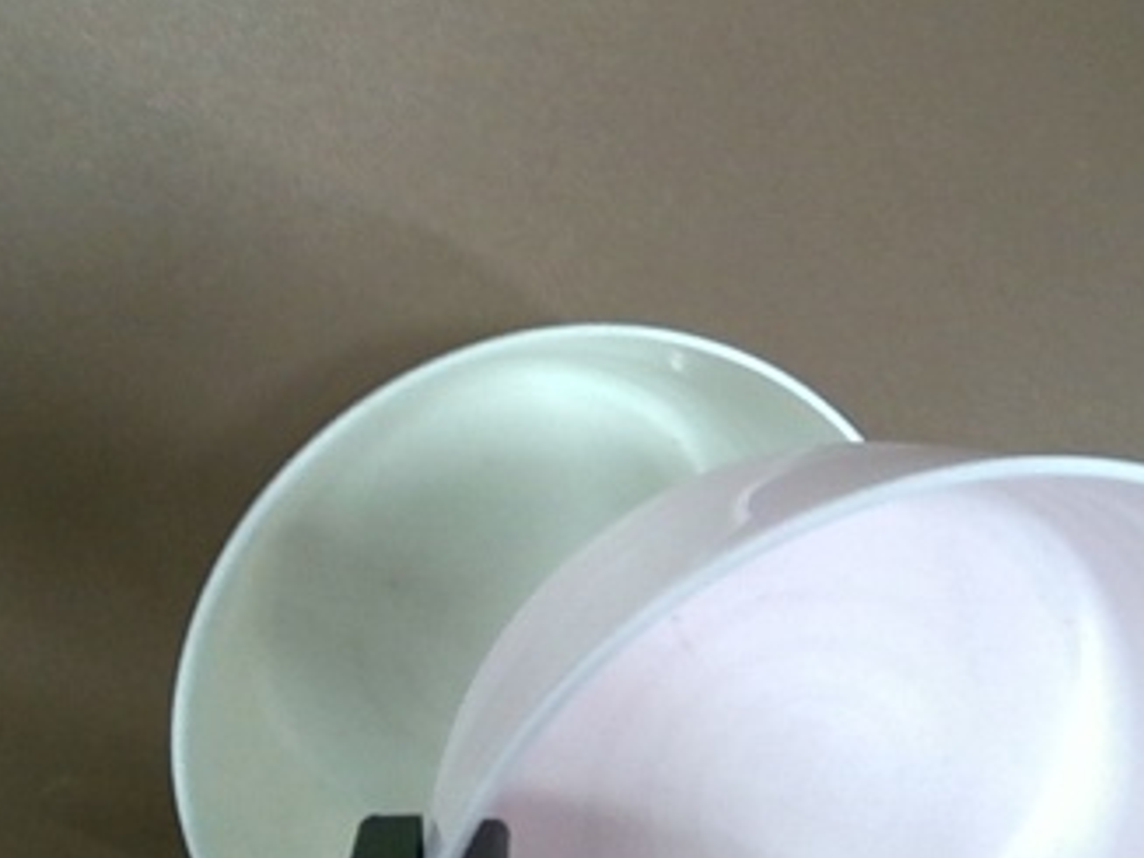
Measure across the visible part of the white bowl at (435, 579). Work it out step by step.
Physical span ≈ 10.9 cm
Opposite edges: (179, 817), (696, 336)
Span in the image = √((696 - 179)² + (817 - 336)²) = 706 px
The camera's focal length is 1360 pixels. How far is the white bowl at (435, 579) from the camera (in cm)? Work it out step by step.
Depth = focal length × physical span / span in the image = 1360 × 10.9 / 706 = 21.0 cm
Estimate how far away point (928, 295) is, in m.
0.252
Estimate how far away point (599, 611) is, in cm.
13.9
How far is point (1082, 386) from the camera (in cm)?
26.4
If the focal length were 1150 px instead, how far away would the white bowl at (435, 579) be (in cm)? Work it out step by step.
Depth = focal length × physical span / span in the image = 1150 × 10.9 / 706 = 17.8 cm
